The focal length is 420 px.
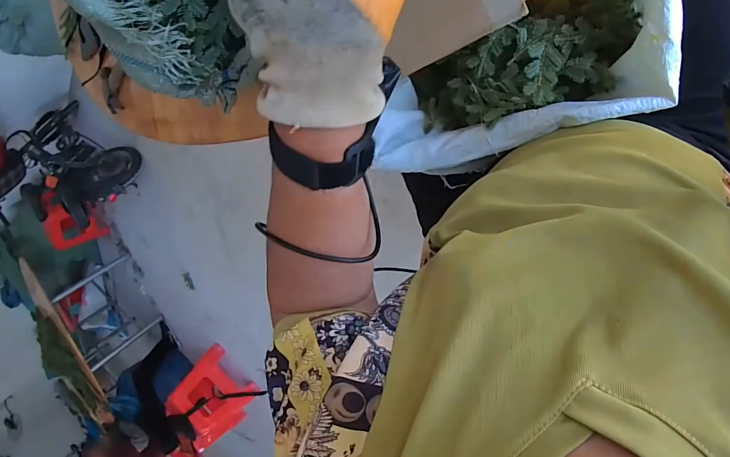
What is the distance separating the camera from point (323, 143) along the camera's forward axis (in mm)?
232

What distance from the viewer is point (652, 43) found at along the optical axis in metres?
0.311

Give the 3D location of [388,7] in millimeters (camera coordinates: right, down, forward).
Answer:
(8, -110, 191)

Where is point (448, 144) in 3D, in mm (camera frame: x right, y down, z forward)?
(97, -99, 483)

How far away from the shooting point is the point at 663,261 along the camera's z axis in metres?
0.196

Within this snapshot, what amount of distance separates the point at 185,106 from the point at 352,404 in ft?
1.391

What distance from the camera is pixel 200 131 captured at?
499 mm

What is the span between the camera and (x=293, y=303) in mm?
342

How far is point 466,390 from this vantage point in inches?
8.21

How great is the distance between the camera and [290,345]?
0.305 meters

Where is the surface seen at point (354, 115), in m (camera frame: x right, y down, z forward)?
(-0.007, -0.059, 0.217)

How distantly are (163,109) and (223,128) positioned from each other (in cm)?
12.8

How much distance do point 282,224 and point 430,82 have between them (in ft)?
1.165

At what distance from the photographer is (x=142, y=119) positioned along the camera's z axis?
1.843 ft

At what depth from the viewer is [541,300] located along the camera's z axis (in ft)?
0.747

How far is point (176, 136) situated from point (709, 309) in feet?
1.932
